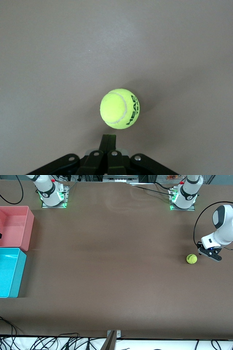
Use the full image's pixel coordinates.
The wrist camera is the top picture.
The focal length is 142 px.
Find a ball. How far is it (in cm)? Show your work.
Pixel: (120, 108)
Edges: (120, 88), (120, 129)
Span in pixels = 129 - 88 = 41 px
Real span ≈ 6.5 cm
Distance = focal length * real span / span in pixels = 142 * 6.5 / 41 = 22.5 cm
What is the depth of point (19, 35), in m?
0.251
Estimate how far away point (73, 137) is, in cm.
27.5
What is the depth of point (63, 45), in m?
0.253
